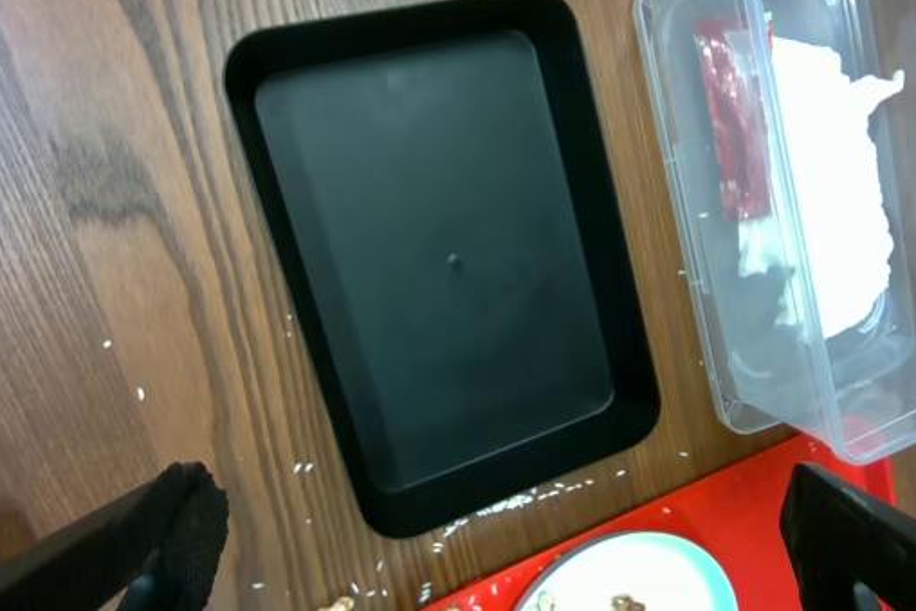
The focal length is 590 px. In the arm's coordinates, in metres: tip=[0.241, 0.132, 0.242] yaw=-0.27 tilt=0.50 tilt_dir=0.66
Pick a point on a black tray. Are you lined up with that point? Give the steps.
Black tray: pixel (417, 118)
Where the gripper would land: (364, 319)
Offset right in the image ≈ 0.031 m
Offset up in the image ≈ 0.117 m
Image right, in the arm's axes = (cos(yaw), sin(yaw)) = (cos(-0.27), sin(-0.27)) = (0.964, -0.267)
Image up, in the arm's axes = (-sin(yaw), cos(yaw)) = (0.267, 0.964)
Move = offset right × image right + offset up × image up = 0.031 × (0.964, -0.267) + 0.117 × (0.267, 0.964) = (0.061, 0.105) m
Target = tip + move = (0.241, 0.132) + (0.061, 0.105) = (0.302, 0.237) m
Distance to move = √(0.061² + 0.105²) = 0.121 m
Lined up (within 0.02 m)? 0.121 ≥ 0.02, so no
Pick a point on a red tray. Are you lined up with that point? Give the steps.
Red tray: pixel (722, 512)
Where the gripper would land: (364, 319)
Offset right in the image ≈ 0.254 m
Offset up in the image ≈ -0.150 m
Image right, in the arm's axes = (cos(yaw), sin(yaw)) = (cos(-0.27), sin(-0.27)) = (0.964, -0.267)
Image up, in the arm's axes = (-sin(yaw), cos(yaw)) = (0.267, 0.964)
Move = offset right × image right + offset up × image up = 0.254 × (0.964, -0.267) + (-0.150) × (0.267, 0.964) = (0.205, -0.212) m
Target = tip + move = (0.241, 0.132) + (0.205, -0.212) = (0.446, -0.080) m
Distance to move = √(0.205² + (-0.212)²) = 0.295 m
Lined up (within 0.02 m)? 0.295 ≥ 0.02, so no
